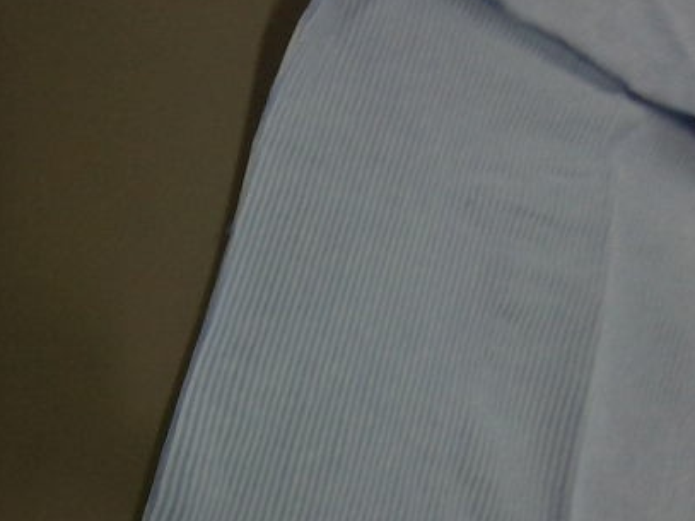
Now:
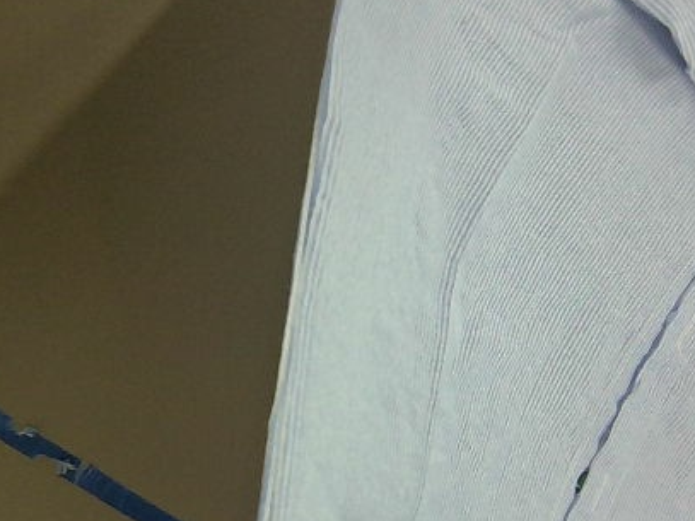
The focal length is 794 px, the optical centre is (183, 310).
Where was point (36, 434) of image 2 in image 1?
out of view
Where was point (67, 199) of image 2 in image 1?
out of view
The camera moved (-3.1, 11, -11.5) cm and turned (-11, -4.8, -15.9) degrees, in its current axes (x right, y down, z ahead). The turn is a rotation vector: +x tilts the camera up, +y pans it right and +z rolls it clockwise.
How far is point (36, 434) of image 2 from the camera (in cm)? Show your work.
In image 1: out of view, so can't triangulate
Estimated depth ≈ 32.4 cm
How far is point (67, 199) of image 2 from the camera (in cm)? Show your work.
In image 1: out of view, so can't triangulate
Estimated depth ≈ 31.3 cm
